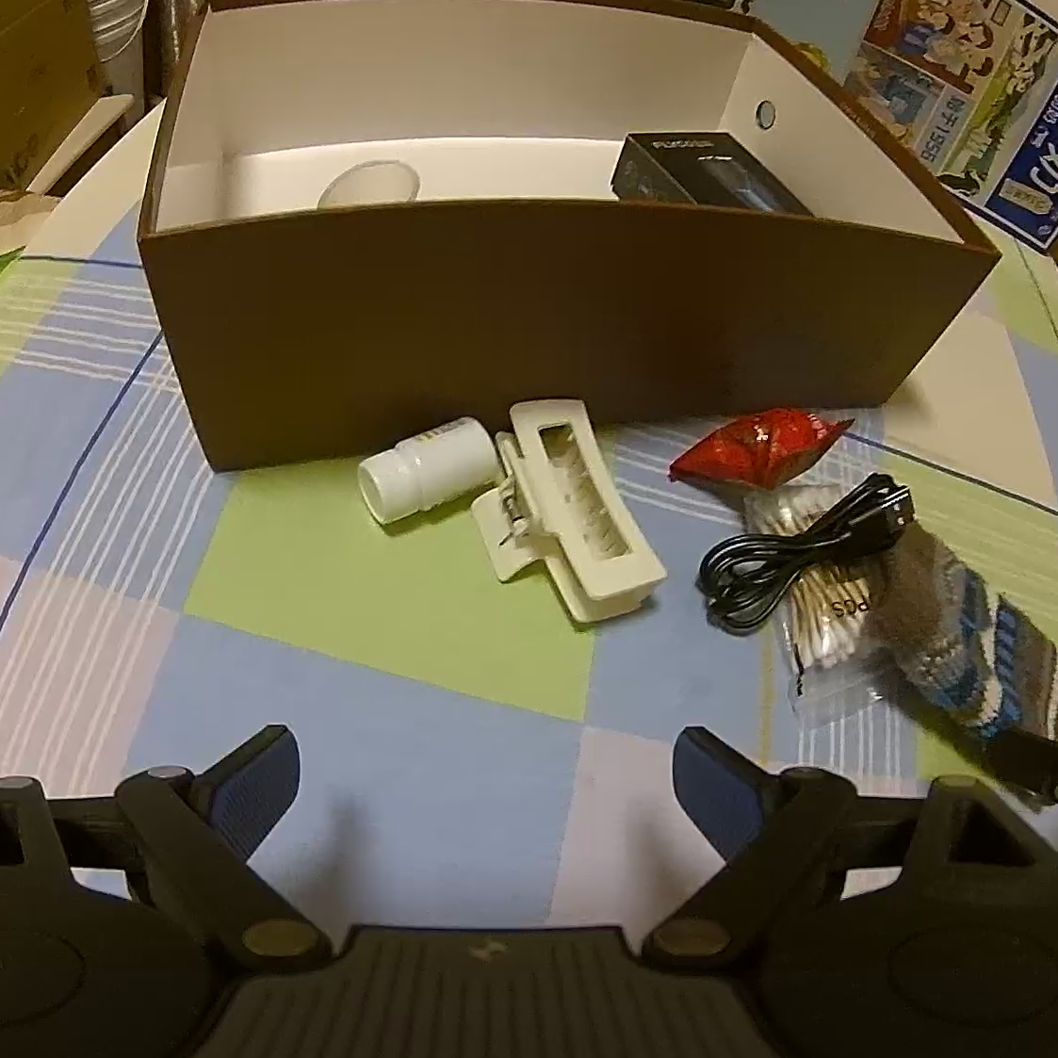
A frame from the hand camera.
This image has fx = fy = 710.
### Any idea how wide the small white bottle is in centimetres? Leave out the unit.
3

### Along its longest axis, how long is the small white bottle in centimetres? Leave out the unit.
5

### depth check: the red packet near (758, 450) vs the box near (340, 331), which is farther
red packet

